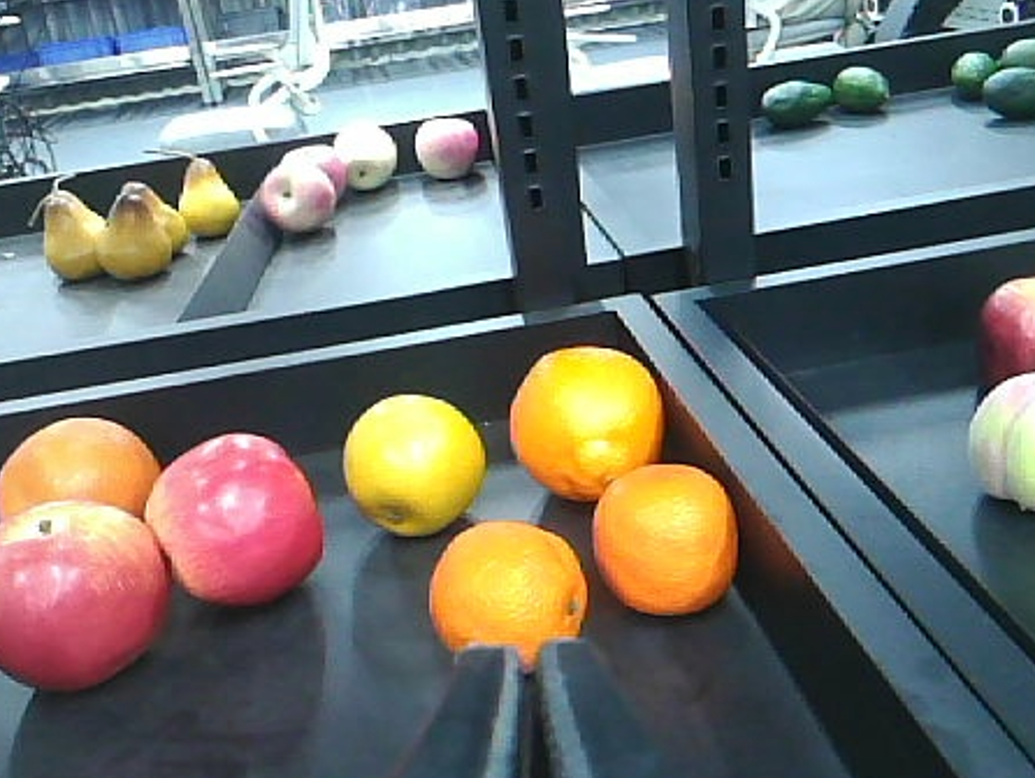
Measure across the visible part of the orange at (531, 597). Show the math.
Actual span ≈ 7.4 cm
Endpoints: (435, 572), (585, 611)
Span in pixels = √((585 - 435)² + (611 - 572)²) = 155 px
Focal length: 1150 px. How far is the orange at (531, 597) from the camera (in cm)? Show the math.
Distance = focal length · actual span / span in pixels = 1150 · 7.4 / 155 = 54.9 cm
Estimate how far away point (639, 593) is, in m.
0.56
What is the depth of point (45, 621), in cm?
55.7
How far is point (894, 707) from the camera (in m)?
0.42
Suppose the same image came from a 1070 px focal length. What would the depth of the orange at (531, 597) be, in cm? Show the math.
Distance = focal length · actual span / span in pixels = 1070 · 7.4 / 155 = 51.1 cm
